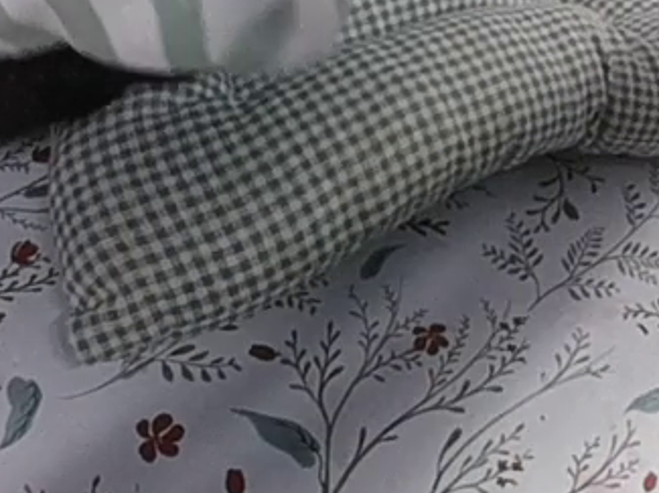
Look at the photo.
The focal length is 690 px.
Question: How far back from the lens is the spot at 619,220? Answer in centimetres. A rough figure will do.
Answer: 31 cm, roughly.

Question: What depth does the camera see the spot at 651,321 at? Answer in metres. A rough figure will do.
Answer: Around 0.27 m.

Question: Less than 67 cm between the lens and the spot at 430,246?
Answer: Yes

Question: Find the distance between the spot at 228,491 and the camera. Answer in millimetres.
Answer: Estimated at 210 mm.

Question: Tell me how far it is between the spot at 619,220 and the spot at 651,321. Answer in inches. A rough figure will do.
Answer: Close to 2 in.

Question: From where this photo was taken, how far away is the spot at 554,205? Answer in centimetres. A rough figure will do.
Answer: The spot at 554,205 sits about 31 cm away.

